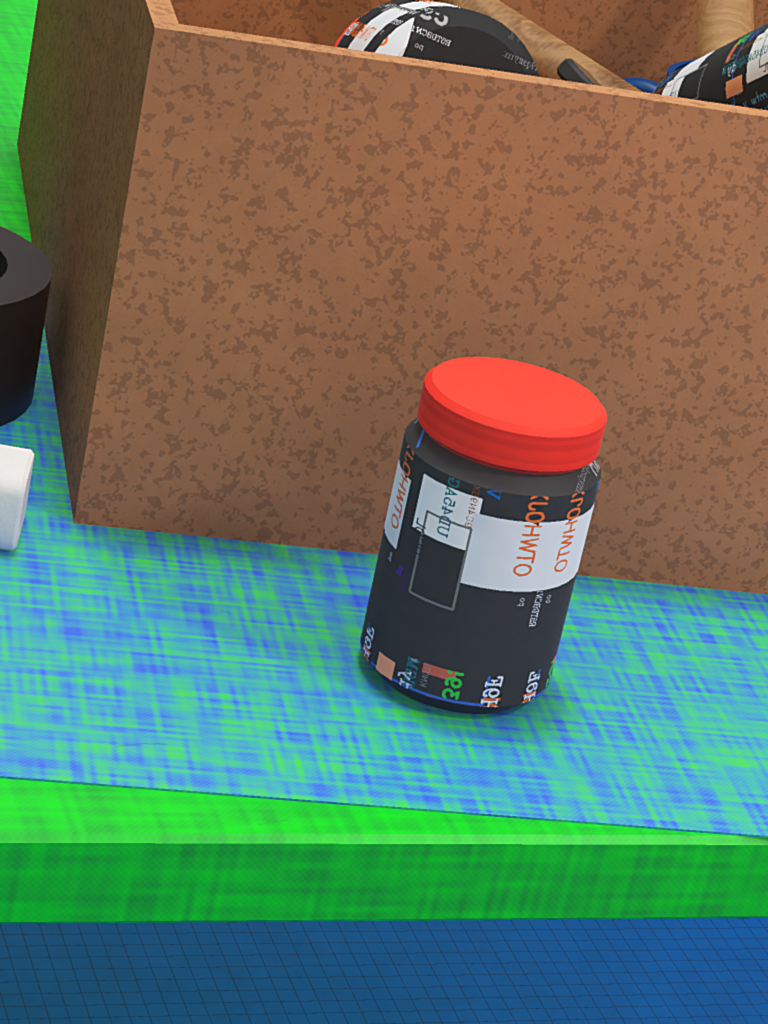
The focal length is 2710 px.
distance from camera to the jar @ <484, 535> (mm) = 800
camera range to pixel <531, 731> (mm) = 829
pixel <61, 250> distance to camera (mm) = 1021
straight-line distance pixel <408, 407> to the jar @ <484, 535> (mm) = 112
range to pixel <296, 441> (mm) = 900
